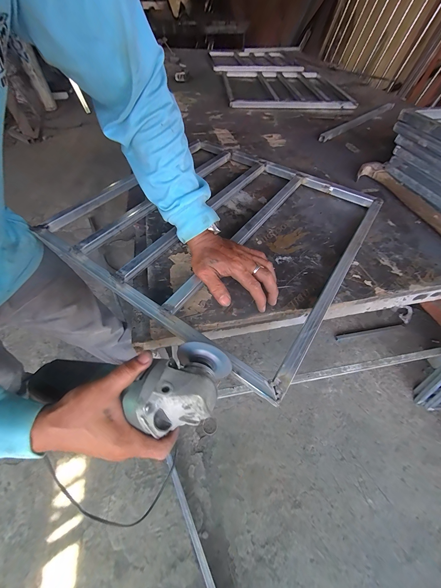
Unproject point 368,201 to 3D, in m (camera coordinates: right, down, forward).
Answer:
(0.349, -0.217, 0.549)

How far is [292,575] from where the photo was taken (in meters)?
0.692

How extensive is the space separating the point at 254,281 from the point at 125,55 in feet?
1.008

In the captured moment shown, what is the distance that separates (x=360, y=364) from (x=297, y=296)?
0.638 metres

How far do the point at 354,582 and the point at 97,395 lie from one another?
102.1 cm

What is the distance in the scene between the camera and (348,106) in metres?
0.980

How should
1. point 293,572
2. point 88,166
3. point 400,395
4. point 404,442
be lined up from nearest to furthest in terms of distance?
point 293,572 → point 404,442 → point 400,395 → point 88,166

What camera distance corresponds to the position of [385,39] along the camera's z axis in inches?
60.35

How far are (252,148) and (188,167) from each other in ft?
1.607

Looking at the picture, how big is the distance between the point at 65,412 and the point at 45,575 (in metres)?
0.938

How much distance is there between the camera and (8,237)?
17.06 inches

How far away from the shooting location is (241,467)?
2.815ft

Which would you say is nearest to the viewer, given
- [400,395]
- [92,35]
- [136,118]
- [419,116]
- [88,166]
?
[92,35]

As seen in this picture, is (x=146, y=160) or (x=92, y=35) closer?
(x=92, y=35)

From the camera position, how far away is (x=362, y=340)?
1.158m

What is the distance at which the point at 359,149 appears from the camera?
0.751 metres

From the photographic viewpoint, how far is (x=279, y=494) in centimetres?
80.3

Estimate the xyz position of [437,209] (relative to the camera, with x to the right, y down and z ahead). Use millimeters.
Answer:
(492, -192, 527)

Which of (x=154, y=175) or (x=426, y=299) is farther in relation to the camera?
(x=426, y=299)

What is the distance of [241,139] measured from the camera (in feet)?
2.574

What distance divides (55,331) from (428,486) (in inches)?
51.44

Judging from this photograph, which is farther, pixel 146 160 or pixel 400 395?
pixel 400 395

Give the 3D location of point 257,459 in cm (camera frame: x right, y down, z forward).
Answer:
(13.9, 62.1, 87.2)
